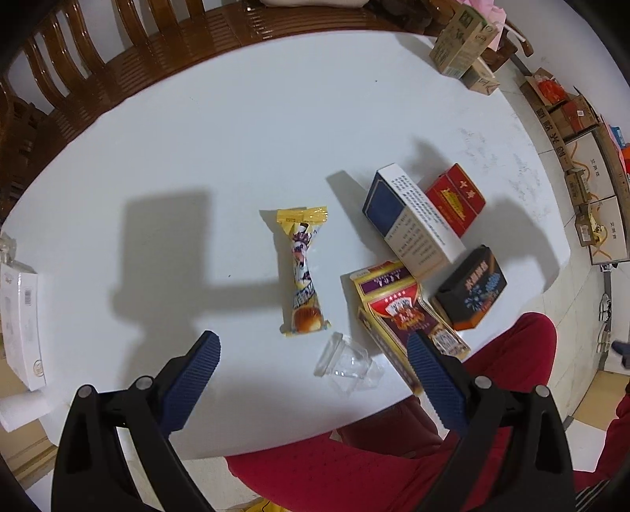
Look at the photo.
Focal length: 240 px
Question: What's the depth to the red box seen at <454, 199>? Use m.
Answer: 0.202 metres

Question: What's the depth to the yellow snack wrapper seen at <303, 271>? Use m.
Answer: 0.185 metres

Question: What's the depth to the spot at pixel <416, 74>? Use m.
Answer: 0.236 metres

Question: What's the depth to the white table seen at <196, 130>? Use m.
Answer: 0.208 metres

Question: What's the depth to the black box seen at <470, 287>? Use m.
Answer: 0.190 metres

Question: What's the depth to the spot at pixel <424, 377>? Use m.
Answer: 0.086 metres

